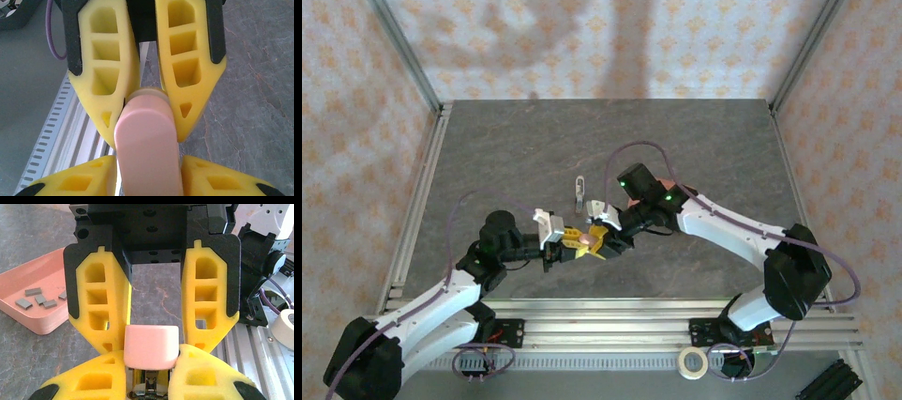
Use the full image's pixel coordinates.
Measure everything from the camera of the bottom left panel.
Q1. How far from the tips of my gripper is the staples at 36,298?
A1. 32.0 cm, roughly.

